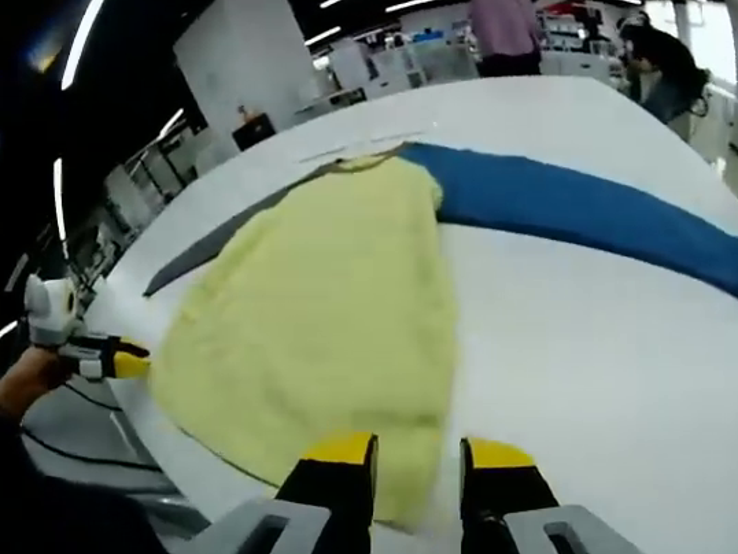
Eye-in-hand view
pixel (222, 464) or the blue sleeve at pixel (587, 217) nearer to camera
The closer one is pixel (222, 464).
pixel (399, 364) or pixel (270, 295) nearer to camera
The closer one is pixel (399, 364).
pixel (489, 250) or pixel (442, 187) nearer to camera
The closer one is pixel (489, 250).
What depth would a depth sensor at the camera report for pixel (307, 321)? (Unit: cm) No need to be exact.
About 21 centimetres from the camera.
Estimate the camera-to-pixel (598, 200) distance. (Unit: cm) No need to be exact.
18 centimetres.
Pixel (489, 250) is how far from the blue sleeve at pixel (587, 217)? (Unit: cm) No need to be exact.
9 centimetres or so.
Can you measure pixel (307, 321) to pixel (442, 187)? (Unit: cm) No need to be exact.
My estimate is 18 centimetres.
